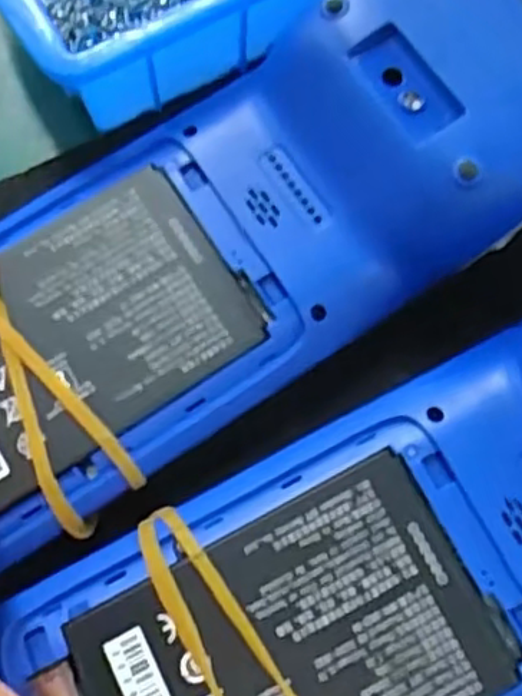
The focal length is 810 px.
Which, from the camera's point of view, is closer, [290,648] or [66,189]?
[290,648]

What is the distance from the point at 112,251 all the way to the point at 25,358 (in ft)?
0.118

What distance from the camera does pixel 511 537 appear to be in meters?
0.201

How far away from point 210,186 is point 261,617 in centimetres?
10.9

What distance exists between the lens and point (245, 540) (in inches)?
7.98

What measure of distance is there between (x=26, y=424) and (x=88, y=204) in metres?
0.061

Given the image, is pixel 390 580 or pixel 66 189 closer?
pixel 390 580

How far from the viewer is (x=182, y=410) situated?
0.210m

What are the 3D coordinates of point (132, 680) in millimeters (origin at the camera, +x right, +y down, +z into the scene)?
(-30, 76, 196)

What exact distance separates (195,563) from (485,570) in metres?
0.068

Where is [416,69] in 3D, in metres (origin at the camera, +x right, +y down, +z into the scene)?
(0.038, -0.069, 0.195)

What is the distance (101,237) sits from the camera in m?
0.215

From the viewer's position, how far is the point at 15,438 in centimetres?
20.5

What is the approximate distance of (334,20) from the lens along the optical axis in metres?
0.196

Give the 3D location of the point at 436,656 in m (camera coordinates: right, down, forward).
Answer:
(0.040, 0.070, 0.199)

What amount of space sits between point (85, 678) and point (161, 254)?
0.339 feet

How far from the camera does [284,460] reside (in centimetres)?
21.2

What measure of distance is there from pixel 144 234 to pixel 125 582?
0.287 feet

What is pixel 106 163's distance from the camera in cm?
22.5

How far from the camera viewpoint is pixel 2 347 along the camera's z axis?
0.207m

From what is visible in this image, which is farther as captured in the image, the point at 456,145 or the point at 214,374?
the point at 214,374
